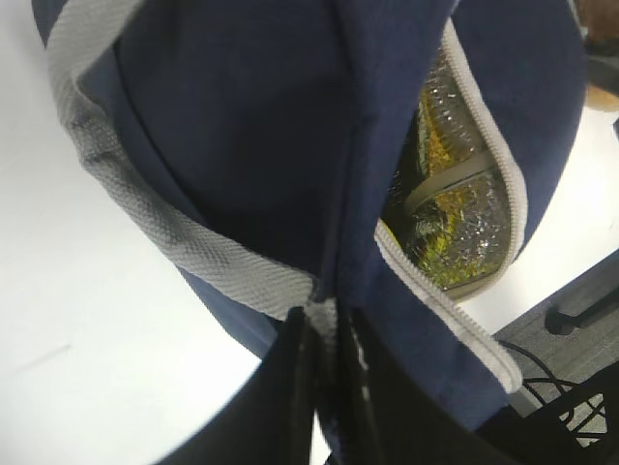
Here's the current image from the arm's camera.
Operator: Where along the depth axis is the spot at (351, 308), counting from the camera? In mm, please.
Robot: Around 112 millimetres.
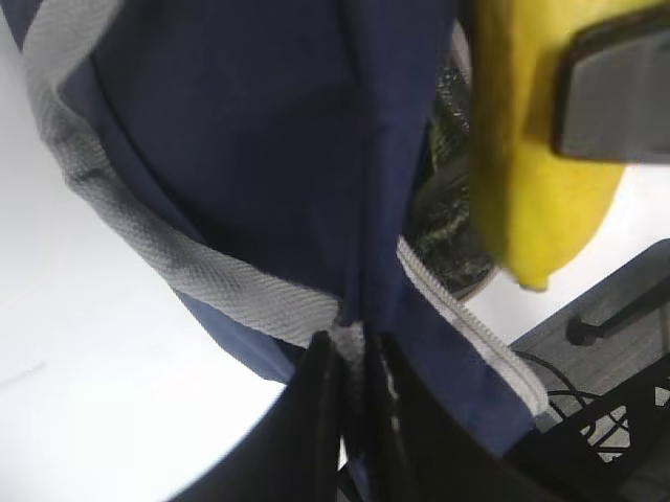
Operator: Where along the depth axis is the spot at (650, 233), counting from the camera? In mm, please.
Robot: Around 416 millimetres.
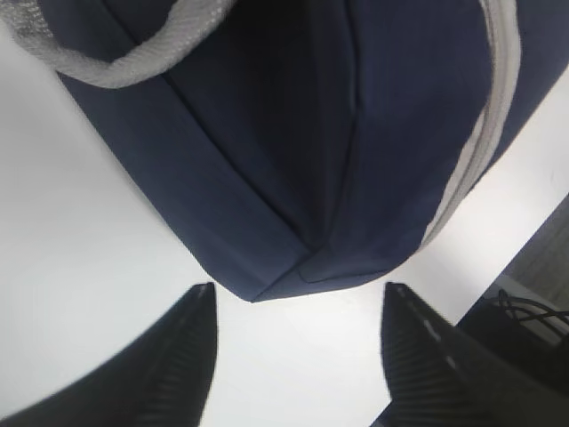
Operator: Where along the depth axis is the spot at (63, 205), counting from the camera? In mm, please.
Robot: Around 282 millimetres.
